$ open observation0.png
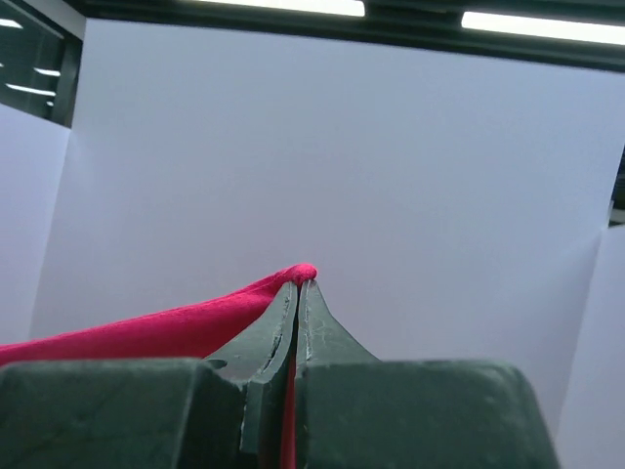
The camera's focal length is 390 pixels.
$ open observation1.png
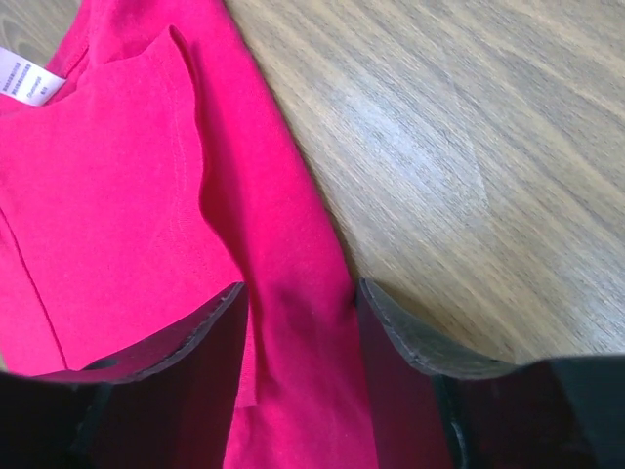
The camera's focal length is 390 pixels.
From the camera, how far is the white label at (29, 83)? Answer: About 21.2 cm.
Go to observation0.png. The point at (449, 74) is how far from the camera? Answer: About 81.8 cm.
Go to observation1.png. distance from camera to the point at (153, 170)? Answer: About 18.6 cm.
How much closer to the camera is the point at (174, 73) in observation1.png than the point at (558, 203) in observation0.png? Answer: 62.1 cm.
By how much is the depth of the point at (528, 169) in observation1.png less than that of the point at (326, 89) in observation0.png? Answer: 73.5 cm.
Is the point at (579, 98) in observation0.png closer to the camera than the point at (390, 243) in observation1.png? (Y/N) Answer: N.
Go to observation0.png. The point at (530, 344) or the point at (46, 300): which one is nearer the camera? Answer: The point at (530, 344).
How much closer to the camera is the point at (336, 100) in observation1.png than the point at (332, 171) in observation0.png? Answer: 71.0 cm.
